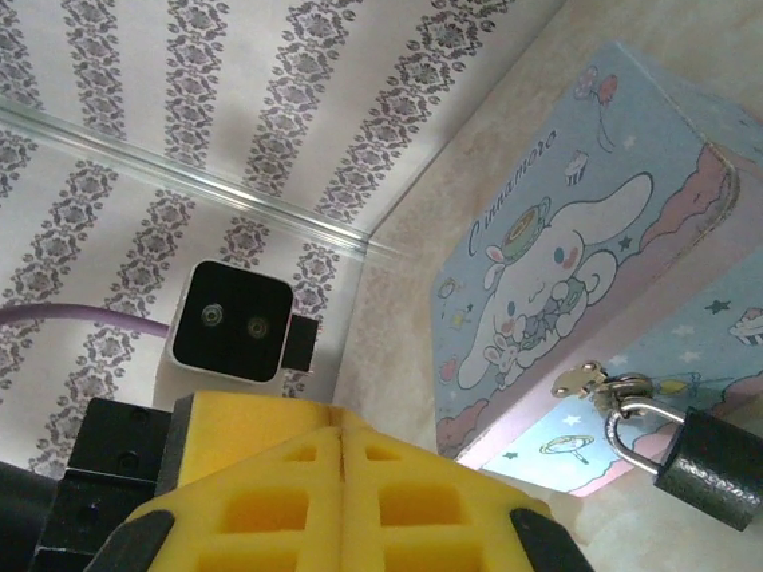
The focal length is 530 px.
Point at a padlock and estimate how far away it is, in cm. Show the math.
Location: (711, 470)
Opposite edges: (668, 492), (709, 415)
Size in the image = √((709 − 668)² + (492 − 415)²) = 87 px
Real size ≈ 3.1 cm
Depth = focal length × real size ÷ size in the image = 530 × 3.1 ÷ 87 = 18.9 cm
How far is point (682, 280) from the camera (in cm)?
15.9
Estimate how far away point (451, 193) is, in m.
0.59
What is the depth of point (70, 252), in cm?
81.4
